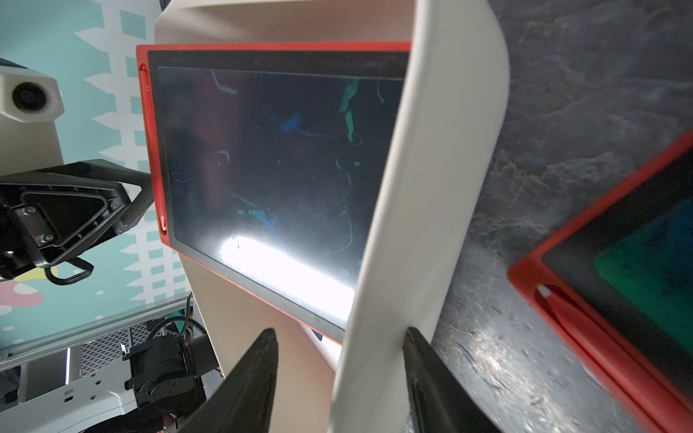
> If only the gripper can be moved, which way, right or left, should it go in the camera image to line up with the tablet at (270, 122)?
left
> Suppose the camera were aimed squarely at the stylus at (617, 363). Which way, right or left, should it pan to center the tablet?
left
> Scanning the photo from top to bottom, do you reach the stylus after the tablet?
yes
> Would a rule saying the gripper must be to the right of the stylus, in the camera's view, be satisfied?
no
